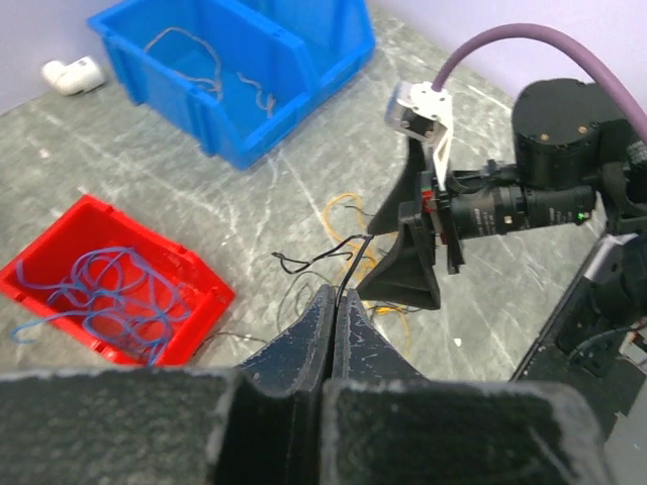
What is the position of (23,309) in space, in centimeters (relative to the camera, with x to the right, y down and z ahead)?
(-31.6, 7.1, 48.4)

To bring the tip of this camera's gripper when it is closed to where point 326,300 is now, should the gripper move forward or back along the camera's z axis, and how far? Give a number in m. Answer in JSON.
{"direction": "back", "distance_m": 0.022}

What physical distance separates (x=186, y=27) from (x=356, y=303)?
648 mm

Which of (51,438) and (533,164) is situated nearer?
(51,438)

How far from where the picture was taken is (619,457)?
45.6 cm

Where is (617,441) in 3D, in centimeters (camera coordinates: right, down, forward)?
(33.4, 22.6, 46.4)

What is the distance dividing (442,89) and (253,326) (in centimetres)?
32.0

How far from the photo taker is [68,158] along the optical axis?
0.580m

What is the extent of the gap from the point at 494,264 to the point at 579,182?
0.919ft

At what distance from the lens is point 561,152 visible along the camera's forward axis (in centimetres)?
26.3

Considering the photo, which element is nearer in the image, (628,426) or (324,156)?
(628,426)

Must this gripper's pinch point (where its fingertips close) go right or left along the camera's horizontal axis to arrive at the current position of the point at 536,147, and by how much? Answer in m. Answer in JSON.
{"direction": "right", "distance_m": 0.130}

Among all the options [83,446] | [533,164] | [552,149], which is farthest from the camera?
[533,164]

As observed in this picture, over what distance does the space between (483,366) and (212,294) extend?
31.7cm

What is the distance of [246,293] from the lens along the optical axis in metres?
0.515

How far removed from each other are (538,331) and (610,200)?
272mm

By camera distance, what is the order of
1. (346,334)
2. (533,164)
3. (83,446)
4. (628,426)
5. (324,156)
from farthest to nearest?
(324,156), (628,426), (533,164), (346,334), (83,446)

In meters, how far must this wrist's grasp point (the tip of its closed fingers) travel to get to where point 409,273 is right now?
0.216

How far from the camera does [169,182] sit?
57.7 centimetres

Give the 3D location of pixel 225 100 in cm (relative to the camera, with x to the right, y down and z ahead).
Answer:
(-14.0, -20.6, 64.6)

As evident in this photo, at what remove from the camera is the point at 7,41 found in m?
0.561

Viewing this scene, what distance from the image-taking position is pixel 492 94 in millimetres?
723

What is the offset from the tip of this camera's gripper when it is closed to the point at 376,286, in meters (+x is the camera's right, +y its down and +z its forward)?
(0.040, 0.020, 0.227)

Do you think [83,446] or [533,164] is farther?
[533,164]

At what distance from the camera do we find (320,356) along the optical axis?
8.7 centimetres

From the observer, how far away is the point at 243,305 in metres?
0.508

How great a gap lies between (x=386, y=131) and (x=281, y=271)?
279 millimetres
